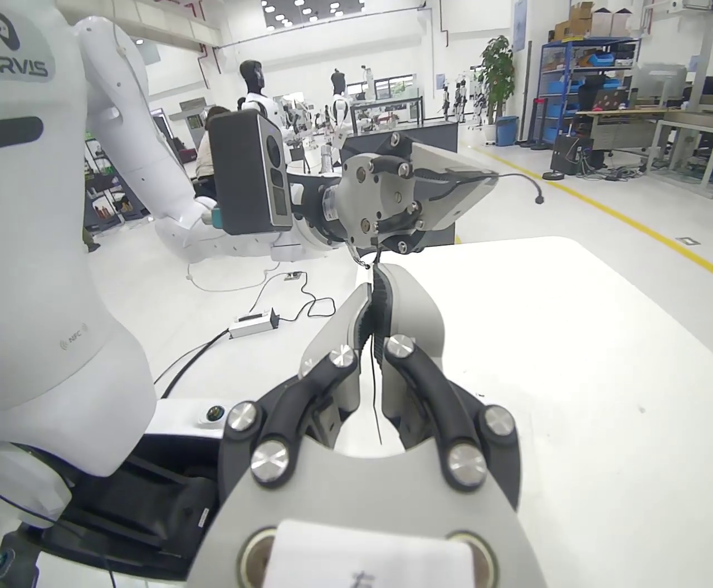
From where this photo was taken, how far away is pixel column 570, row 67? about 3.64 meters
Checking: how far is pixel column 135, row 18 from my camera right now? about 3.73 meters
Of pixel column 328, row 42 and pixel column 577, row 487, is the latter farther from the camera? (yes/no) no
